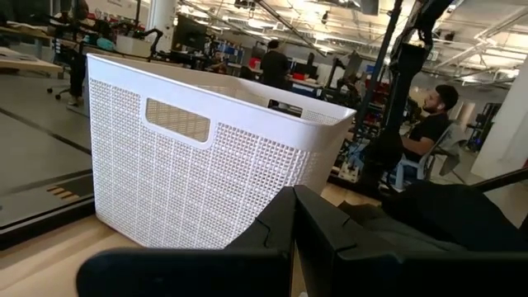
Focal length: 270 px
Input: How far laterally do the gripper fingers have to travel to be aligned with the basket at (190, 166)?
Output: Left by 8.8cm
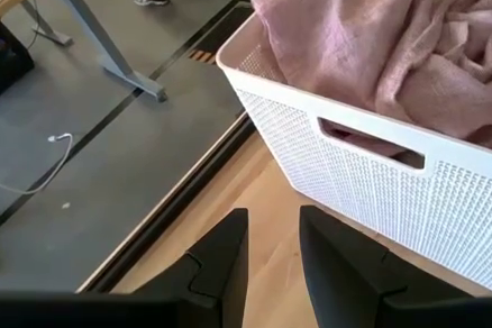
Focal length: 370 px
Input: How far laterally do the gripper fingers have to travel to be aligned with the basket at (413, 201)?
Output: Right by 12.8cm
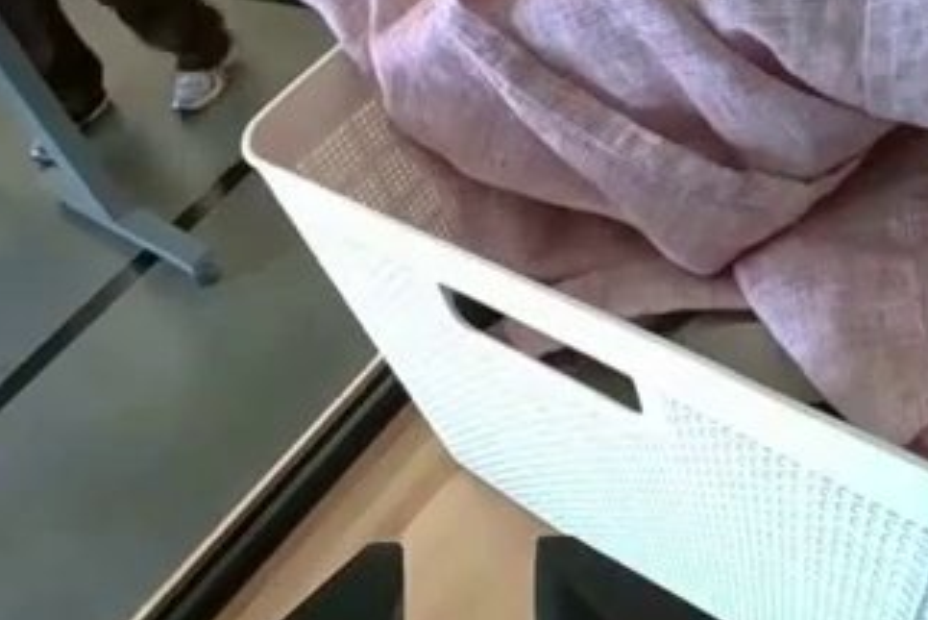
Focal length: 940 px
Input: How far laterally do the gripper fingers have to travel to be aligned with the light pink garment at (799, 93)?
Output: Right by 11.0cm
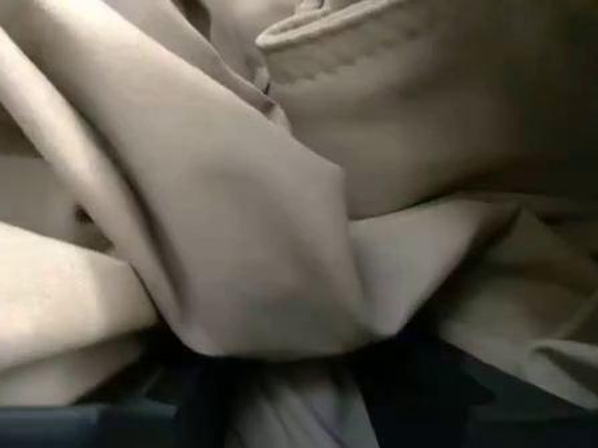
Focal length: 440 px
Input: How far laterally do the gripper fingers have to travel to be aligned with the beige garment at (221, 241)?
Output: Left by 1.5cm
